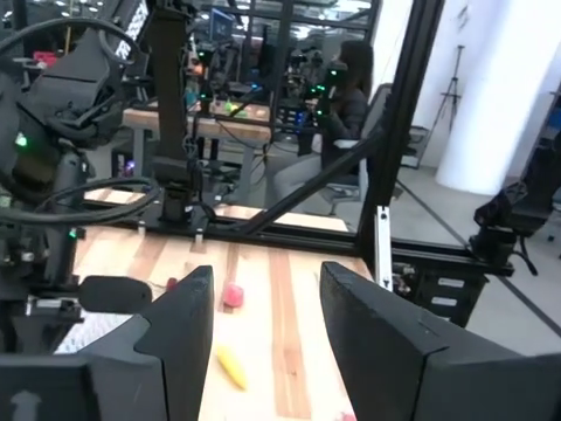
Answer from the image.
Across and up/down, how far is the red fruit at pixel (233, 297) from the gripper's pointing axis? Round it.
The in-plane displacement from the gripper axis to the red fruit at pixel (233, 297) amounts to 1 centimeter left and 23 centimeters down.
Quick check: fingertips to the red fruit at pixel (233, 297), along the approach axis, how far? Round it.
The red fruit at pixel (233, 297) is 36 centimeters ahead.
